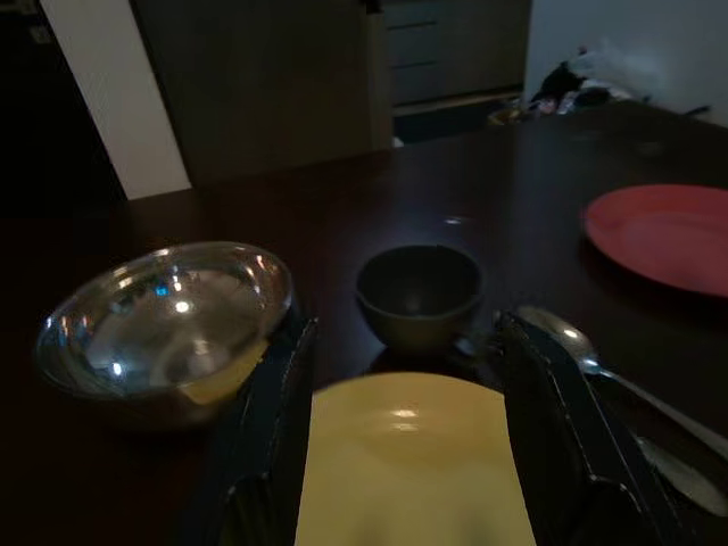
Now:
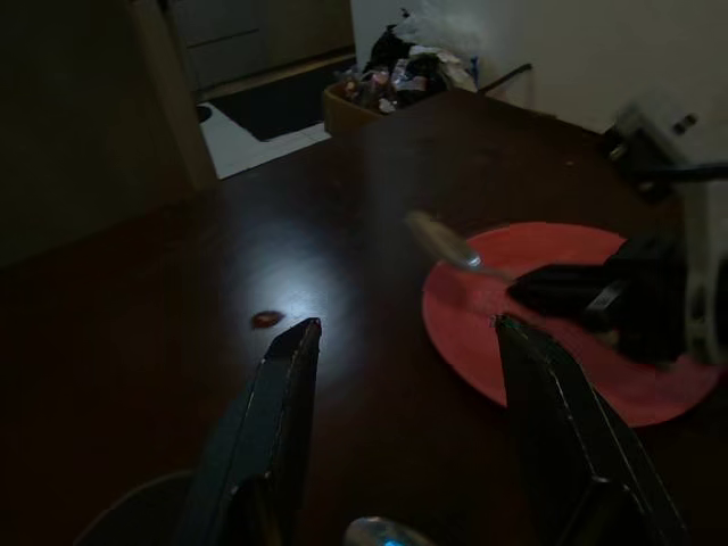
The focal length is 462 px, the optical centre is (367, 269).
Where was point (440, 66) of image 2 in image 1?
[610, 100]
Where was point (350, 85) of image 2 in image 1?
[515, 113]
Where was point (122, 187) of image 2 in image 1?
[313, 163]
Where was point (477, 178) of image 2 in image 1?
[628, 168]
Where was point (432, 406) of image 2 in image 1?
[558, 294]
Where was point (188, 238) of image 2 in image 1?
[377, 180]
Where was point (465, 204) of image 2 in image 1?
[612, 184]
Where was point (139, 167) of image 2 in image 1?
[329, 149]
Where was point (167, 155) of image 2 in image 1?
[352, 142]
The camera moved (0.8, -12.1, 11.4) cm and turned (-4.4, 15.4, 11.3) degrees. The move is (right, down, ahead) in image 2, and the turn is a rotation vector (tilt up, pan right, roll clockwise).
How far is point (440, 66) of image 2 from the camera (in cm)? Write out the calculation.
Same point in image 1: (610, 100)
Lens distortion: small
Corrected for the turn = (610, 100) rotated by (4.4, -15.4, -11.3) degrees = (436, 45)
Parallax in y = 45 - 66 = -21 px
Pixels from centre = 45 - 269 = -224 px
Depth = (focal length * move down - pixels from centre * move ahead) / parallax = (462 * (-12.1) - (-224) * 11.4) / (-21) = (-5590.2 - (-2553.6)) / (-21) = -3036.6 / (-21) = 144.6 cm
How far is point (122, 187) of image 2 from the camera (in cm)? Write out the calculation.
Same point in image 1: (313, 163)
Lens distortion: small
Corrected for the turn = (313, 163) rotated by (4.4, -15.4, -11.3) degrees = (152, 142)
Parallax in y = 142 - 187 = -45 px
Pixels from centre = 142 - 269 = -127 px
Depth = (focal length * move down - pixels from centre * move ahead) / parallax = (462 * (-12.1) - (-127) * 11.4) / (-45) = (-5590.2 - (-1447.8)) / (-45) = -4142.4 / (-45) = 92.1 cm
